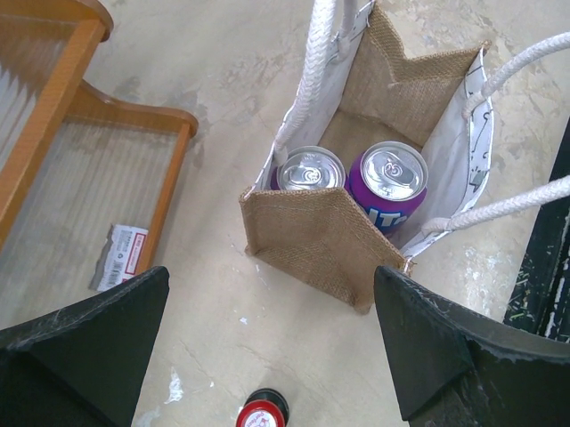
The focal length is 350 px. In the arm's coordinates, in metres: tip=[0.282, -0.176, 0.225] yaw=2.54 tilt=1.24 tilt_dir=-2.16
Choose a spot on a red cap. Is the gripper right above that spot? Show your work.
Red cap: pixel (263, 412)
Going straight down, the gripper lands at: (284, 327)
Error right in the image ≈ -0.012 m
Error up in the image ≈ -0.067 m
Image right, in the arm's axes = (cos(yaw), sin(yaw)) = (cos(2.54), sin(2.54)) = (-0.824, 0.566)
Image up, in the arm's axes = (-sin(yaw), cos(yaw)) = (-0.566, -0.824)
Move = error right × image right + error up × image up = -0.012 × (-0.824, 0.566) + (-0.067) × (-0.566, -0.824) = (0.048, 0.048) m
Target = tip + move = (0.282, -0.176) + (0.048, 0.048) = (0.330, -0.128) m
Distance to move = √(0.048² + 0.048²) = 0.068 m
Lined up (within 0.02 m)? 0.068 ≥ 0.02, so no
